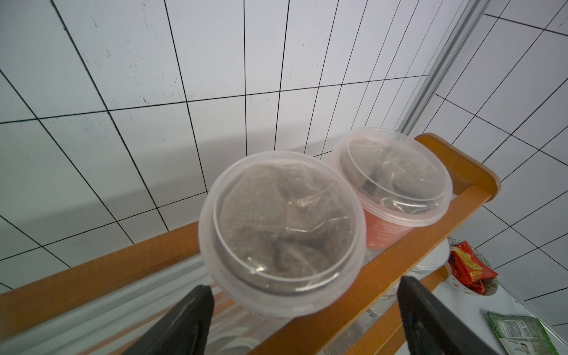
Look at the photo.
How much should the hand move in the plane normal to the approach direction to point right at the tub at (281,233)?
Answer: left 4 millimetres, then up 28 millimetres
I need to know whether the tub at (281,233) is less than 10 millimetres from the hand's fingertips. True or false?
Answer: false
